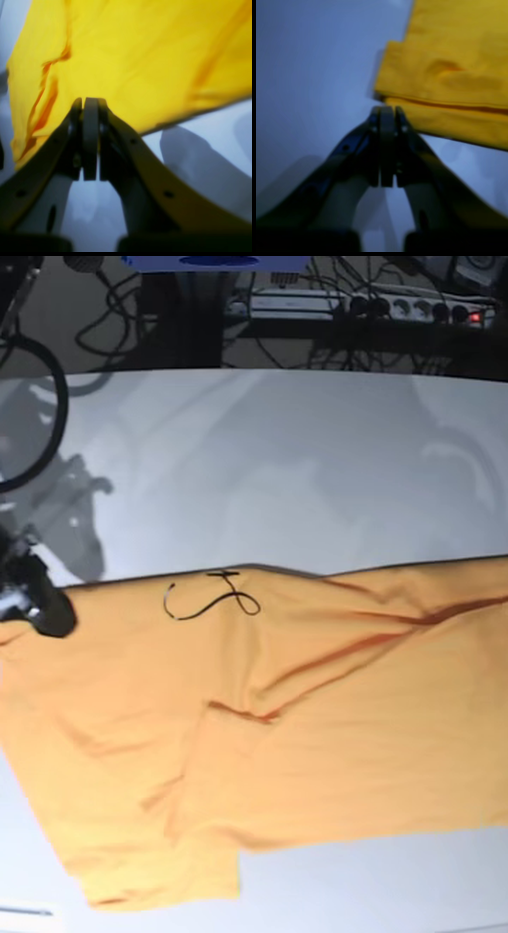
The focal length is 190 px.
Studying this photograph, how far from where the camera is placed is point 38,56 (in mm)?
431

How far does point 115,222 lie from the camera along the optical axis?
0.277 meters

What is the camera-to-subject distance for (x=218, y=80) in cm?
17.3

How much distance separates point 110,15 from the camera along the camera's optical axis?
25.9 cm

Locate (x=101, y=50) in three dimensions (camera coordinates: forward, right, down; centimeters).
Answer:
(27.5, -3.6, -10.9)

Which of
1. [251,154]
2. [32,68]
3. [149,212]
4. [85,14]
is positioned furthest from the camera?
[32,68]

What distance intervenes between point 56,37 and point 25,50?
0.634 ft

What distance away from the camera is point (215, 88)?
6.87 inches

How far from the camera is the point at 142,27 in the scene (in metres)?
0.223

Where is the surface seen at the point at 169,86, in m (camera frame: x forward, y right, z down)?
(0.203, 0.043, -0.040)

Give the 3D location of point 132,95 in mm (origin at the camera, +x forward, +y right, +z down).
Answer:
(239, 6, -37)

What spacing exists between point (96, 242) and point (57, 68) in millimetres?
328

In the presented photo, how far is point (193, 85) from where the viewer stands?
18.7 centimetres

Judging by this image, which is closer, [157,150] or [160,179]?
[160,179]

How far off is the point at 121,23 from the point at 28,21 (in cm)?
36.5

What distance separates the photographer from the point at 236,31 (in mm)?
161

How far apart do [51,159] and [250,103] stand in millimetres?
154

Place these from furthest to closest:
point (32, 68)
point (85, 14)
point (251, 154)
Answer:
1. point (32, 68)
2. point (85, 14)
3. point (251, 154)

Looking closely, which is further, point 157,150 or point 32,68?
point 32,68

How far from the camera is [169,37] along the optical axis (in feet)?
0.656

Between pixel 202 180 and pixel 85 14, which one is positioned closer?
pixel 202 180

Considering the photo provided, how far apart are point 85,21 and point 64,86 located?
11.9 centimetres

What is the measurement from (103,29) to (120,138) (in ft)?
0.760
